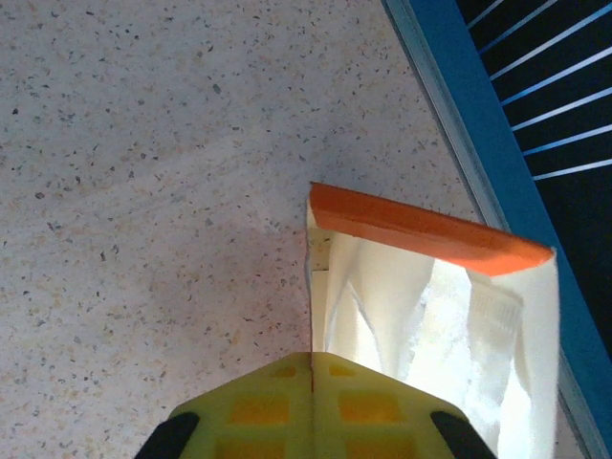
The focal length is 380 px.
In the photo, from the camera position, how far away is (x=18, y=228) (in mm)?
170

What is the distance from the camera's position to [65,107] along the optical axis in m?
0.176

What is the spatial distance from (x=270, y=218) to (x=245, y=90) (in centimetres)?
6.9

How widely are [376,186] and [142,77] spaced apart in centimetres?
13.6

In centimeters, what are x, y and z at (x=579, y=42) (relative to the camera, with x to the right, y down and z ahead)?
(14.1, -9.9, 19.2)

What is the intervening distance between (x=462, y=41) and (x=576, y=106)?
0.080m

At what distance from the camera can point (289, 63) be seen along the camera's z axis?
0.674 feet

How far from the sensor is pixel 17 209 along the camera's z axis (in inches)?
6.69

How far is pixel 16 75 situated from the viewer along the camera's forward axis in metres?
0.172

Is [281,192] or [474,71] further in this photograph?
[474,71]

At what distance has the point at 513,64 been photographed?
228 mm

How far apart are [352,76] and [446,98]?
6.3 cm

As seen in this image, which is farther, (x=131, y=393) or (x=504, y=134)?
(x=504, y=134)

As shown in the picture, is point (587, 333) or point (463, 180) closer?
point (463, 180)

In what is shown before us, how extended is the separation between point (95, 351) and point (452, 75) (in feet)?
0.836

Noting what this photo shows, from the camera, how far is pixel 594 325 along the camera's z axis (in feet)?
0.853

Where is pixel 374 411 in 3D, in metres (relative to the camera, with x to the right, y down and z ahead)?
(0.013, 0.034, 0.071)

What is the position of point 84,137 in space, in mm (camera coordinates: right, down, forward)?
(-107, -46, 178)

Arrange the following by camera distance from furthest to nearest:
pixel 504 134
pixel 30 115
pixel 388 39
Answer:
1. pixel 504 134
2. pixel 388 39
3. pixel 30 115

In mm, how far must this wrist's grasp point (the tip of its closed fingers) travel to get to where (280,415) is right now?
25

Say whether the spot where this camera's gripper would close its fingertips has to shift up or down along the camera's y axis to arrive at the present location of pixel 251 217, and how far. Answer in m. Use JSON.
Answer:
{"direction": "up", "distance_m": 0.043}

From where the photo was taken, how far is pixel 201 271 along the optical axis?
190mm

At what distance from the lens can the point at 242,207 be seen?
196mm

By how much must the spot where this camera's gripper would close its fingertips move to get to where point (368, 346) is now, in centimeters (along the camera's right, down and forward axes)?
(3.0, 2.3, 9.7)

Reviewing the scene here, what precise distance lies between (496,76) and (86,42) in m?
0.238

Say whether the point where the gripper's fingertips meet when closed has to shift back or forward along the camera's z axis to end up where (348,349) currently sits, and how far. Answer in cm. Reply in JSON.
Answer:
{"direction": "forward", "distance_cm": 9.9}

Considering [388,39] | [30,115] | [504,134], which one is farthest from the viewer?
[504,134]
